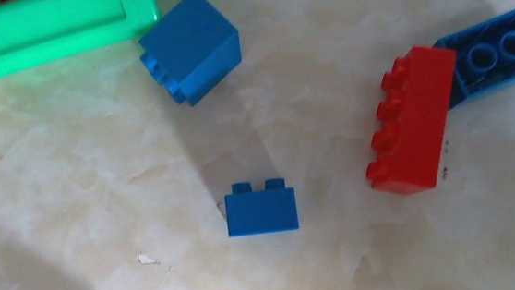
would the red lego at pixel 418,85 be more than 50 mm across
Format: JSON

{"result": false}

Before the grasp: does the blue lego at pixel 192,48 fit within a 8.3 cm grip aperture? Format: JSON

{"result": true}

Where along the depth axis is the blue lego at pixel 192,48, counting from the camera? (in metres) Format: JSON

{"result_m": 0.173}

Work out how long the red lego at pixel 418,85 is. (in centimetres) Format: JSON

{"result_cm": 6.7}

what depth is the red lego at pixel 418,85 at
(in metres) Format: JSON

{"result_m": 0.162}

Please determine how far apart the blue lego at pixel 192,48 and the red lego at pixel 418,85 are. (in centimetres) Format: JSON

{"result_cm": 10.5}

